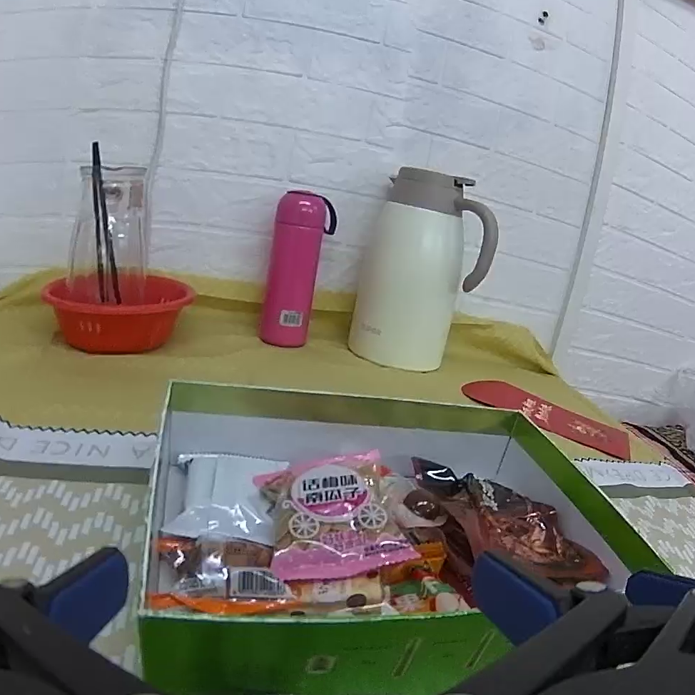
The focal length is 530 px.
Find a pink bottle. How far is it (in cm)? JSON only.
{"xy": [295, 254], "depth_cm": 63.8}
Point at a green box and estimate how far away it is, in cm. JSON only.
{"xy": [414, 656], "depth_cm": 21.1}
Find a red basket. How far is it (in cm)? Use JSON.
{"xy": [93, 328], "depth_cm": 53.6}
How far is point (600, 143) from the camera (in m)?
0.686
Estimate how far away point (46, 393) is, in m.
0.453
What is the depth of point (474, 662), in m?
0.224
